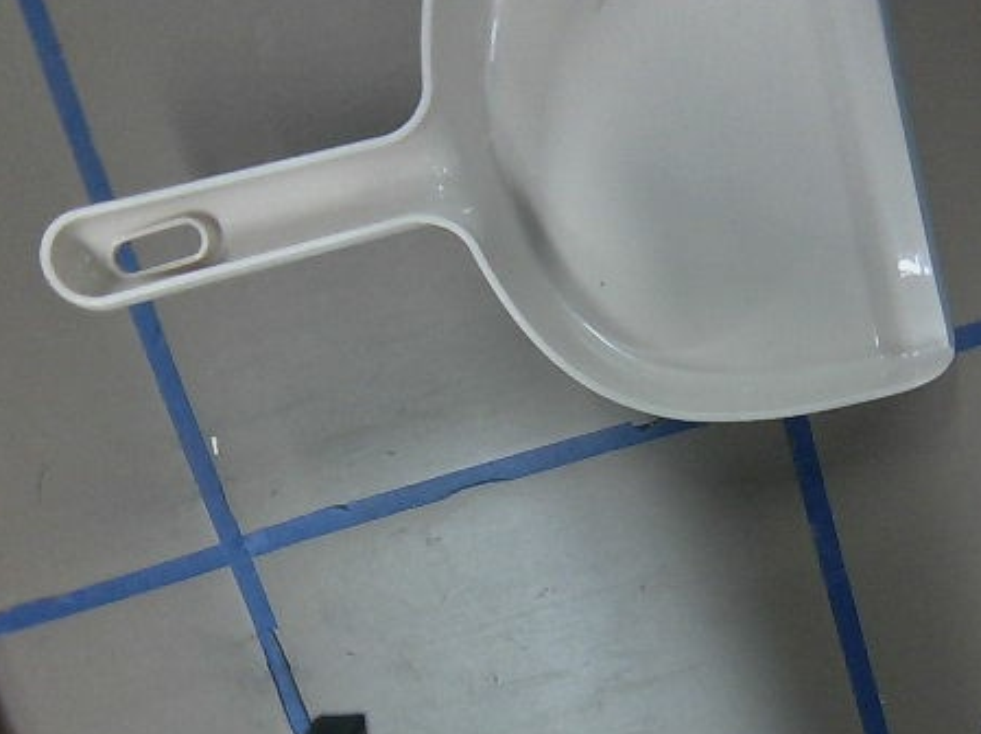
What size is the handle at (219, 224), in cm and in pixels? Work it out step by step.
Real size ≈ 14.0 cm
Opposite edges: (45, 272), (448, 163)
Size in the image = √((448 − 45)² + (272 − 163)²) = 417 px
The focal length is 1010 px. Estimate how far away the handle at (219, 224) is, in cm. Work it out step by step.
Depth = focal length × real size ÷ size in the image = 1010 × 14.0 ÷ 417 = 33.9 cm
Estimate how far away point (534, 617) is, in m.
0.43
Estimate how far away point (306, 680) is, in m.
0.44
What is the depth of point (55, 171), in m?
0.41
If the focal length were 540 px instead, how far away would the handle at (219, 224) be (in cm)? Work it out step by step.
Depth = focal length × real size ÷ size in the image = 540 × 14.0 ÷ 417 = 18.1 cm
